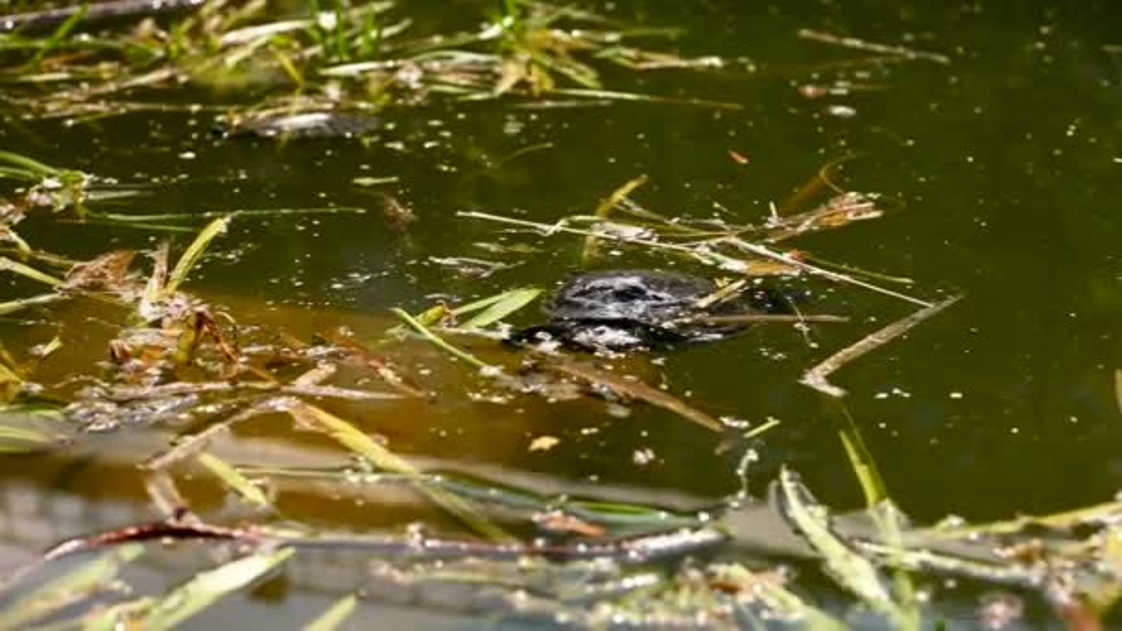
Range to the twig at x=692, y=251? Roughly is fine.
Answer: 1183 mm
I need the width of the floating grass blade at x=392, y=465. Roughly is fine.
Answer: 7 mm
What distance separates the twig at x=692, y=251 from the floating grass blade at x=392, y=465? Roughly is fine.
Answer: 280 mm
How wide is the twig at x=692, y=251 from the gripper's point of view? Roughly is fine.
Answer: 4 mm
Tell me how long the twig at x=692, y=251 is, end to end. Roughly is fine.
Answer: 246 mm
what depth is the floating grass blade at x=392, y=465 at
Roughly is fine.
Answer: 958 mm
